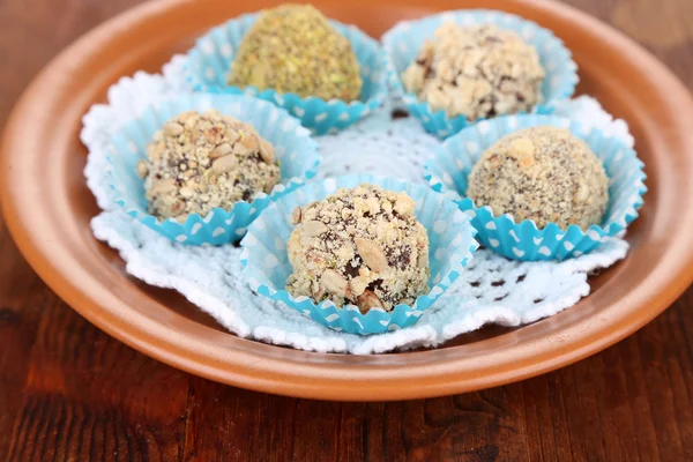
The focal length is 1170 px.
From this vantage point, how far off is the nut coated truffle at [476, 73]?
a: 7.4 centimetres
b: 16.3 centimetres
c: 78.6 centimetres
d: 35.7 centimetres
d

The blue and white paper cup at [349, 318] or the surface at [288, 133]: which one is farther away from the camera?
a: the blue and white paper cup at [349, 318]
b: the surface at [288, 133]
b

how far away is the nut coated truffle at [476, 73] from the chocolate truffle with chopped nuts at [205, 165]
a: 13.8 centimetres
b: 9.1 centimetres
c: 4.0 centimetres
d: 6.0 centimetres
b

